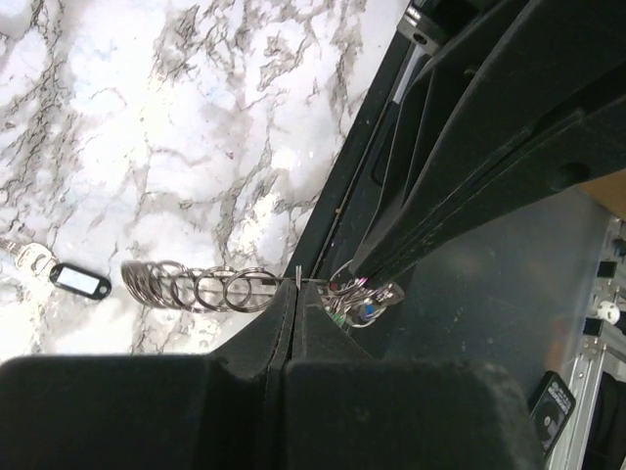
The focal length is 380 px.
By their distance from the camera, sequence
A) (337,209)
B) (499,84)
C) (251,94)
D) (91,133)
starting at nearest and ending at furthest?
(499,84) < (91,133) < (251,94) < (337,209)

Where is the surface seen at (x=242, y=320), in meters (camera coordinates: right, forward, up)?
(-0.076, 0.393, -0.083)

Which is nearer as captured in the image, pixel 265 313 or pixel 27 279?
pixel 265 313

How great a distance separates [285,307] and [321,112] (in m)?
0.374

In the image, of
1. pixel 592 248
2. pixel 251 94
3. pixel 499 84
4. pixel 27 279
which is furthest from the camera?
pixel 592 248

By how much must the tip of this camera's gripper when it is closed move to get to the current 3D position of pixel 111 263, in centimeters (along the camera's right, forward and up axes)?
(-17.6, 19.2, -0.3)

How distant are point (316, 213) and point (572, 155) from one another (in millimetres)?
353

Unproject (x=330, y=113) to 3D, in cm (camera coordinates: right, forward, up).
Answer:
(1.7, 45.0, 14.9)

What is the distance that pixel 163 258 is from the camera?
14.24 inches

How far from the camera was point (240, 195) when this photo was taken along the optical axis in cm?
39.7

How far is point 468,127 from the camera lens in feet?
0.318

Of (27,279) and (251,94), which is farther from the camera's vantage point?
(251,94)

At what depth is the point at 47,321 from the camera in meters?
0.318

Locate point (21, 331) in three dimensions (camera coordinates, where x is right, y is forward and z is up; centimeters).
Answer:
(-24.1, 31.0, -7.5)

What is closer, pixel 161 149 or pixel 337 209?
pixel 161 149

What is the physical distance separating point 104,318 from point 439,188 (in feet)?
1.078

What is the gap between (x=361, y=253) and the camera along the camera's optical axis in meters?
0.145

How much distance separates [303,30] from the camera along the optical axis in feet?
1.439

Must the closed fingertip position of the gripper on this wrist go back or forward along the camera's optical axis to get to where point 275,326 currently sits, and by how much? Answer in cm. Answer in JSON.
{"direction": "back", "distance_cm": 5.4}

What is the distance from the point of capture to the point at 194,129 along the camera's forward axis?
37.9 centimetres

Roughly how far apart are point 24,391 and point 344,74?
1.583 feet

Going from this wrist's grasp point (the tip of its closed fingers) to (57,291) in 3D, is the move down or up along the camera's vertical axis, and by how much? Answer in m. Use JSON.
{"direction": "down", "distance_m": 0.025}

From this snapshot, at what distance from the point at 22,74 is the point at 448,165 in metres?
0.371

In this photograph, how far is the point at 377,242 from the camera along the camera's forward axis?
134mm

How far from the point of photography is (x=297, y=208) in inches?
16.78

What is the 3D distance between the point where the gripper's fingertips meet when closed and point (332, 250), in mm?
298

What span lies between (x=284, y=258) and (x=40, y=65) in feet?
0.914
